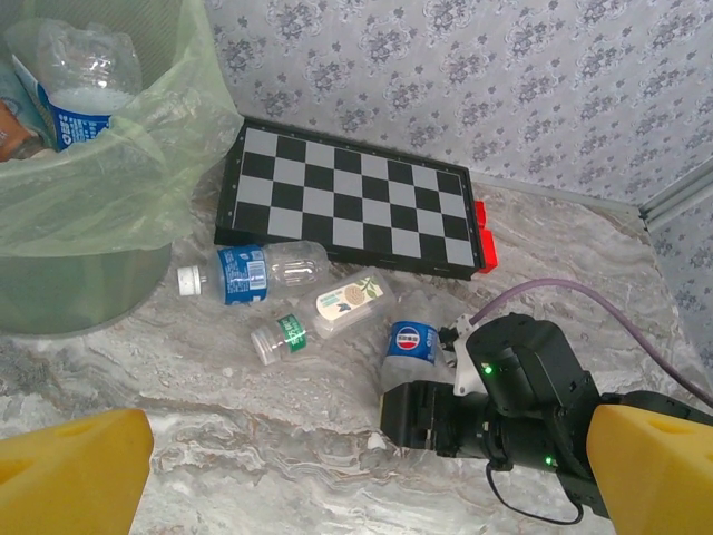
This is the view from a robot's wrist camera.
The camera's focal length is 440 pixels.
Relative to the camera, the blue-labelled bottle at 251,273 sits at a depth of 462 mm.
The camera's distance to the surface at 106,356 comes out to 436 mm.
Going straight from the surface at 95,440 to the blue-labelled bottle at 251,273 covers 393 mm.
